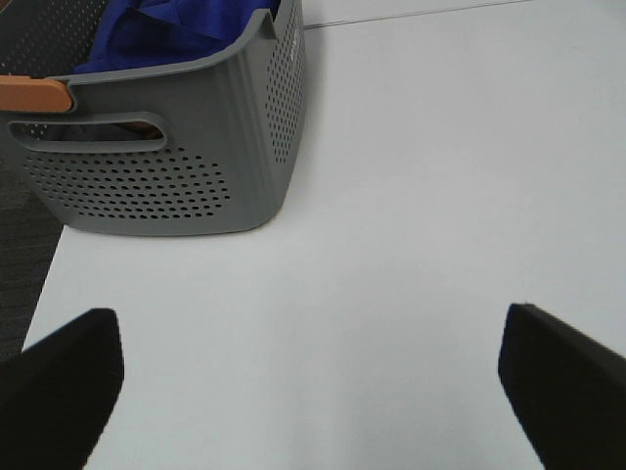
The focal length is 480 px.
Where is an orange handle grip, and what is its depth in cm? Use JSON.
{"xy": [34, 95], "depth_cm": 32.2}
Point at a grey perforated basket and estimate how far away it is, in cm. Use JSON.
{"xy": [177, 176], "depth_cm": 39.5}
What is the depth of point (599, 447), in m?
0.086
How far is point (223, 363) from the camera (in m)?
0.384
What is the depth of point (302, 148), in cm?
53.6
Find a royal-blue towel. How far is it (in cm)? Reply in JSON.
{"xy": [181, 29], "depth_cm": 50.9}
